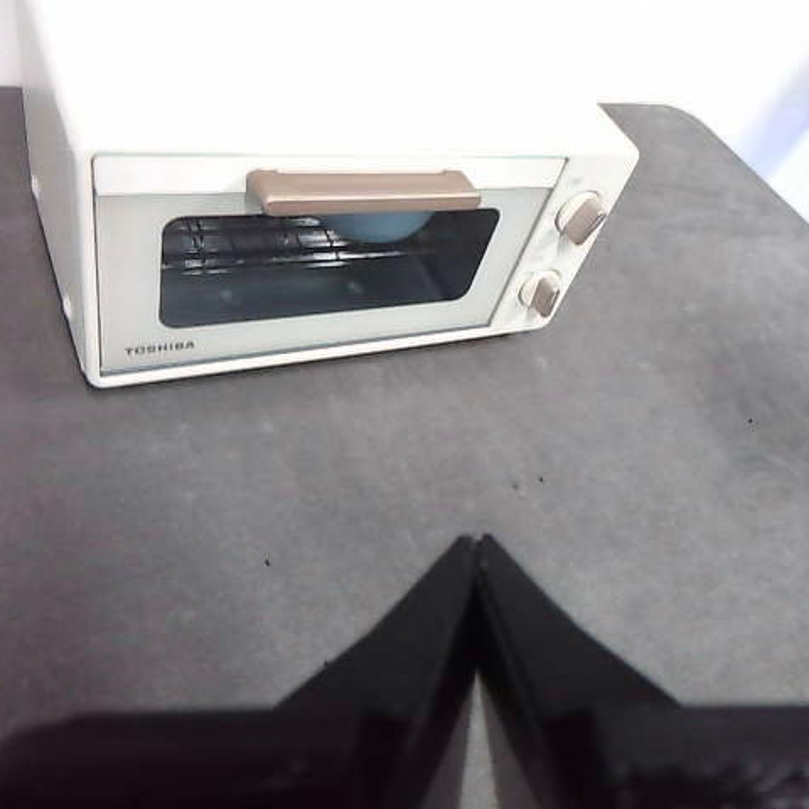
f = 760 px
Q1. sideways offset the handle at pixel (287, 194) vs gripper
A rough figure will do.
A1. Left by 10 cm

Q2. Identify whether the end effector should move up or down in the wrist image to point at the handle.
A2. Up

